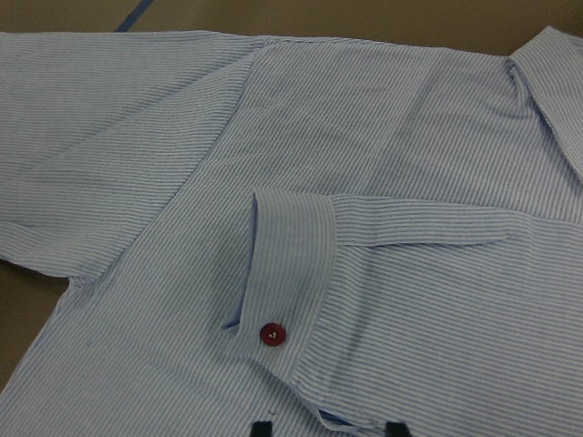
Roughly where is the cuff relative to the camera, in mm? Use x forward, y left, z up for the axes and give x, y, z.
(237, 0, -6)
